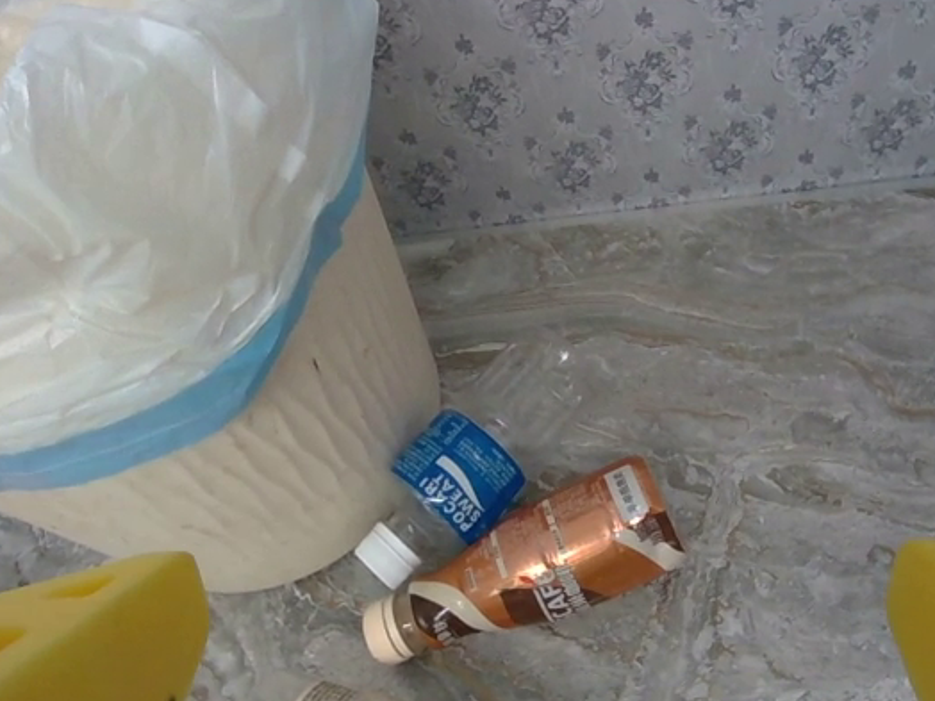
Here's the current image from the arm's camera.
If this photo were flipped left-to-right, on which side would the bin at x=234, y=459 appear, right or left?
Right
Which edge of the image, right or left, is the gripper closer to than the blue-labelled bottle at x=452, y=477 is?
Right
